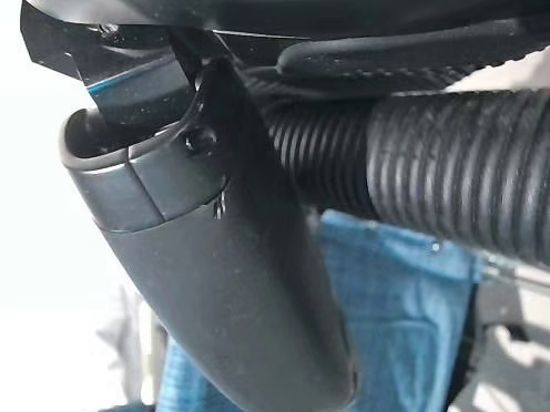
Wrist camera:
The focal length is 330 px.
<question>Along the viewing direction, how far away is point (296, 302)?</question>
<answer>3.4 inches</answer>
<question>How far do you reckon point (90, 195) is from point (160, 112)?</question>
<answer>0.8 inches</answer>
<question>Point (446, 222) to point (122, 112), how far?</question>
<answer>2.7 inches</answer>
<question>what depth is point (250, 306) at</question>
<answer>3.0 inches</answer>
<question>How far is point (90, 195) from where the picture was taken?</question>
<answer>2.6 inches</answer>
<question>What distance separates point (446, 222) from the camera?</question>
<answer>2.7 inches</answer>
